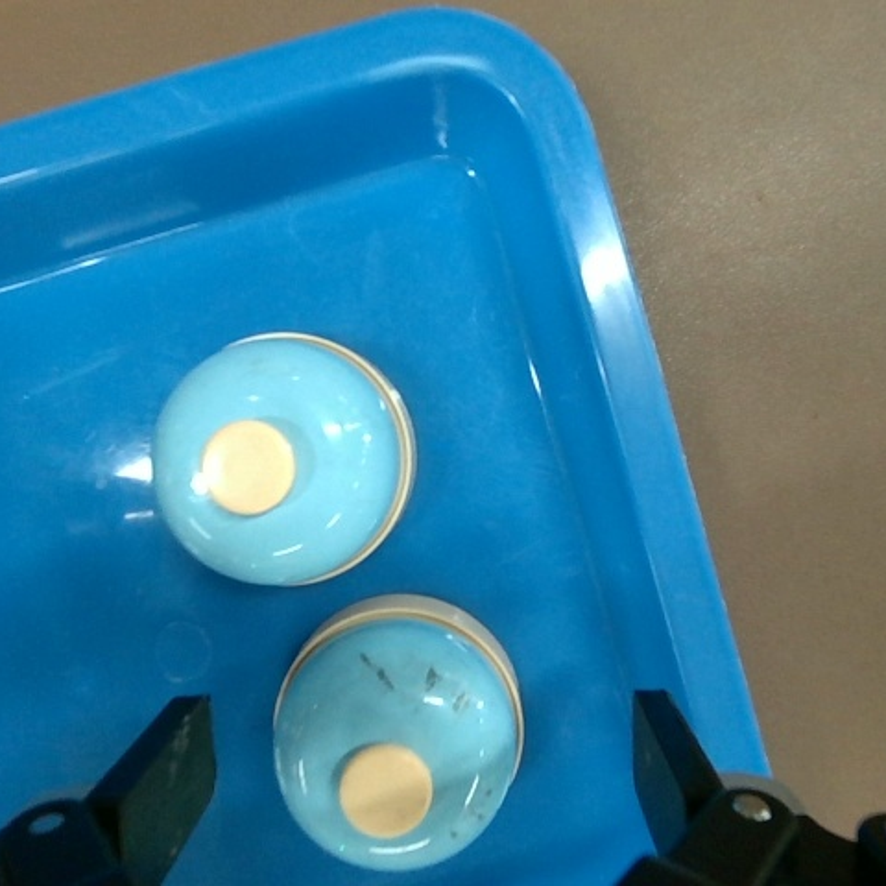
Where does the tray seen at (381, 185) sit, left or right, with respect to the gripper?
left
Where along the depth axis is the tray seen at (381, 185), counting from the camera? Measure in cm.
19.2 centimetres
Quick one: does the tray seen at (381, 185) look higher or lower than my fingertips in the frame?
higher
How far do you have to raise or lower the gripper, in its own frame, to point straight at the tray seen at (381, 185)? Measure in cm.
up: 12.6 centimetres
